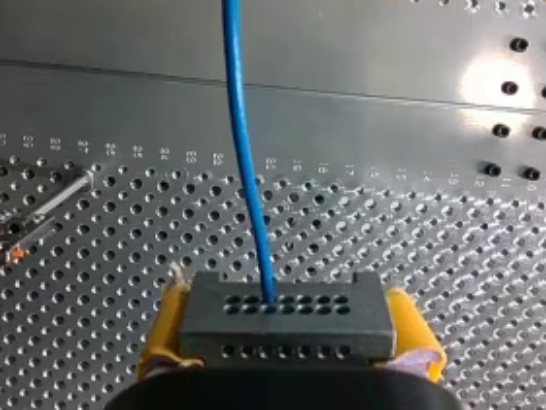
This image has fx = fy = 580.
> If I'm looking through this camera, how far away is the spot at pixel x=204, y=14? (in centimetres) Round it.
approximately 41 centimetres
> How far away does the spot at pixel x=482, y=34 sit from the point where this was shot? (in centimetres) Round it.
approximately 42 centimetres
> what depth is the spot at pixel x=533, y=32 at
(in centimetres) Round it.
approximately 42 centimetres
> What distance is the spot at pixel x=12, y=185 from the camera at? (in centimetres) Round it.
approximately 45 centimetres
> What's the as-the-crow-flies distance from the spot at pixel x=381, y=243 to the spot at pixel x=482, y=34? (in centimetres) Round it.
approximately 17 centimetres
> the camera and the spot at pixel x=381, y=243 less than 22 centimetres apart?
nope
